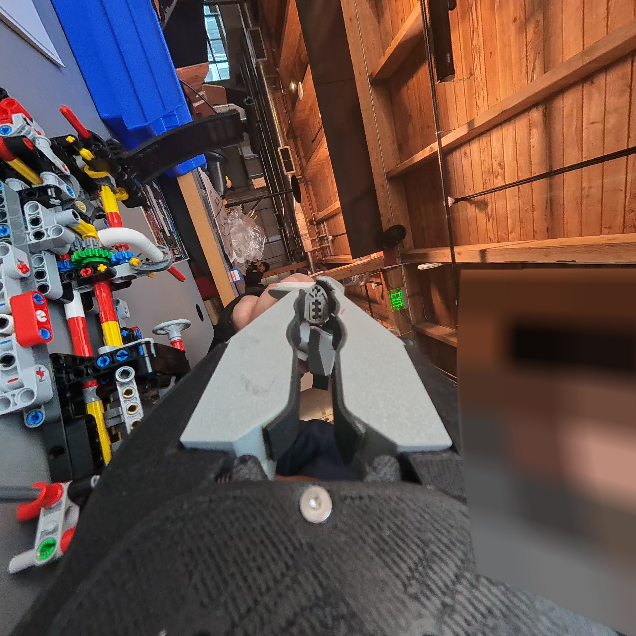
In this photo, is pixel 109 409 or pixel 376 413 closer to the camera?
pixel 376 413

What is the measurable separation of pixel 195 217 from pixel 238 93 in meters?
3.32

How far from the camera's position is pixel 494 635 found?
37 millimetres

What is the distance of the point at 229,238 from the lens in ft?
2.26

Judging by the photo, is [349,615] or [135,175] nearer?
[349,615]

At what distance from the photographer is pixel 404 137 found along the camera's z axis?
380.6cm

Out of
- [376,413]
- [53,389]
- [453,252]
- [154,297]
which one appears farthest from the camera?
[453,252]

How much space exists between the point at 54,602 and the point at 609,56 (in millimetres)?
3008

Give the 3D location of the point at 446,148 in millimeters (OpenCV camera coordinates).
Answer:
(1470, -1944, 3055)

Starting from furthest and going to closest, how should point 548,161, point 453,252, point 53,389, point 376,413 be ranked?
point 453,252 > point 548,161 > point 53,389 > point 376,413

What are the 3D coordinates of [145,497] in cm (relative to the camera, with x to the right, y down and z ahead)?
(-3.5, 3.6, 5.4)

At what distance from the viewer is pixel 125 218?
0.30 metres

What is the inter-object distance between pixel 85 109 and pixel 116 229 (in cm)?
28.9

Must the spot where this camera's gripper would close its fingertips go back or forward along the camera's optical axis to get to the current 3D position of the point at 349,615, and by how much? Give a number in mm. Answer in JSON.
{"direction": "back", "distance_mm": 114}

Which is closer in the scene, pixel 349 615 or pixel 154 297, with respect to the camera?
pixel 349 615

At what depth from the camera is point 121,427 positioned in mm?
140

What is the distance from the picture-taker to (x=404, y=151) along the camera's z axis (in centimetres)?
389.5

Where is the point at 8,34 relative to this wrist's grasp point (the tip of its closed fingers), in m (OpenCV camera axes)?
(-0.226, -0.192, 0.042)

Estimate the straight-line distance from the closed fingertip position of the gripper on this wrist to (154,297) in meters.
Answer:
0.24

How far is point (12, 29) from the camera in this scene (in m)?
0.20

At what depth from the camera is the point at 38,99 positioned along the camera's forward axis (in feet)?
0.67

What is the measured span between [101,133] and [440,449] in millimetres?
450

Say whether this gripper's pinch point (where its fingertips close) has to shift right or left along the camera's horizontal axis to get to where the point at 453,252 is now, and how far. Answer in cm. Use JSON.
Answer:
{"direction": "right", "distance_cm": 153.0}

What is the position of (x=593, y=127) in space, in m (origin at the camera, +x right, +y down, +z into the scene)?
(2.032, -1.408, 1.971)

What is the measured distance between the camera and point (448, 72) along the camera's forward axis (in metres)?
2.45

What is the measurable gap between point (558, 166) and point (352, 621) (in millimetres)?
3267

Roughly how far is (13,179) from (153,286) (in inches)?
7.08
